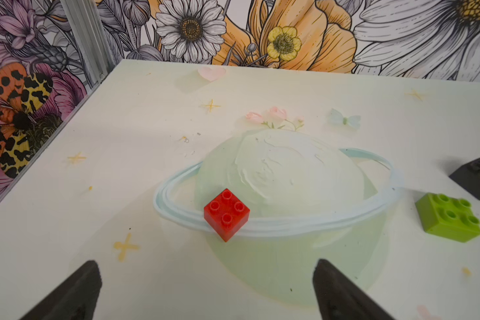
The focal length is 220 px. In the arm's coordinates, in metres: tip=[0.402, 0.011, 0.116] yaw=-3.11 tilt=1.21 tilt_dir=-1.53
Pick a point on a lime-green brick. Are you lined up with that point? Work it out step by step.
Lime-green brick: at (446, 214)
Where the gripper would land, going straight down: (211, 313)
Error right in the picture ≈ 0.209 m
Error up in the picture ≈ 0.064 m
Picture right, in the arm's axes = (cos(yaw), sin(yaw)) = (cos(-3.11), sin(-3.11)) = (-1.000, -0.032)
Picture up, in the arm's axes = (-sin(yaw), cos(yaw)) = (0.032, -1.000)
Move = error right · picture right + error up · picture up = 0.209 · (-1.000, -0.032) + 0.064 · (0.032, -1.000) = (-0.207, -0.071) m
New position = tip + move = (0.402, 0.011) + (-0.207, -0.071) = (0.195, -0.060) m
Distance to move = √((-0.207)² + (-0.071)²) = 0.219 m
Lined up (within 0.02 m)? 0.219 ≥ 0.02, so no
